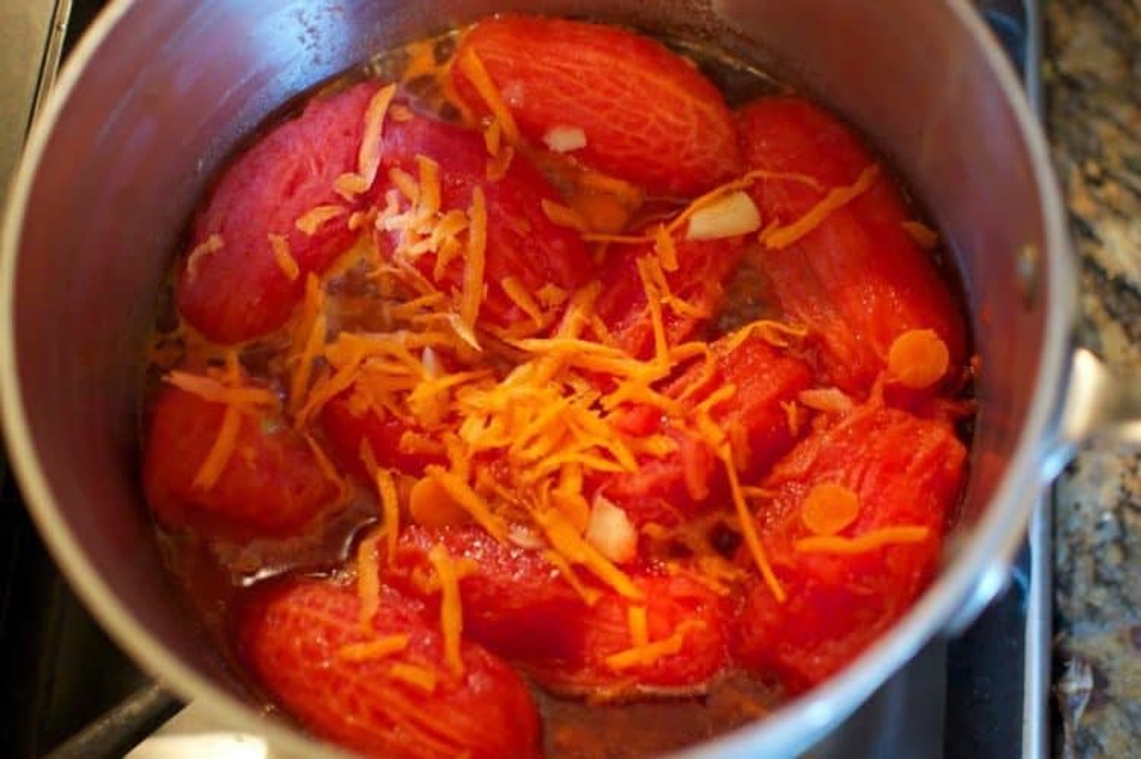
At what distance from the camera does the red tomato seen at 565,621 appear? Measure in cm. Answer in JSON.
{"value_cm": 36.8}

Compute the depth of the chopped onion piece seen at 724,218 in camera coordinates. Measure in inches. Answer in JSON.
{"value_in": 15.7}

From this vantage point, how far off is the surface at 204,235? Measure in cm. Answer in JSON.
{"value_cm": 40.4}

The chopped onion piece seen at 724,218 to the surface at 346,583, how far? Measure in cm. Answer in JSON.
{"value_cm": 10.6}

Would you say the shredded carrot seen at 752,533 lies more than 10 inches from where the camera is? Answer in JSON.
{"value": true}

